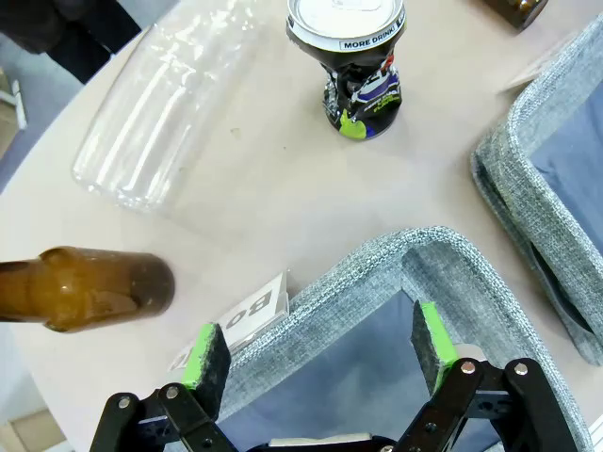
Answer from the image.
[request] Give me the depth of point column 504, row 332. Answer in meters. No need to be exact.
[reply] 0.16 meters.
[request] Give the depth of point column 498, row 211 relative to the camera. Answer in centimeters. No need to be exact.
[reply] 22 centimeters.
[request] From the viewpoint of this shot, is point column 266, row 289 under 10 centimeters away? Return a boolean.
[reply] False
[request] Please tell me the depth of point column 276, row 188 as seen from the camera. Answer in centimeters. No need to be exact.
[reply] 26 centimeters.
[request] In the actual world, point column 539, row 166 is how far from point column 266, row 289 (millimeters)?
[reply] 232 millimeters.
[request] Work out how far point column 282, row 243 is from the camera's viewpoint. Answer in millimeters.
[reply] 256 millimeters.
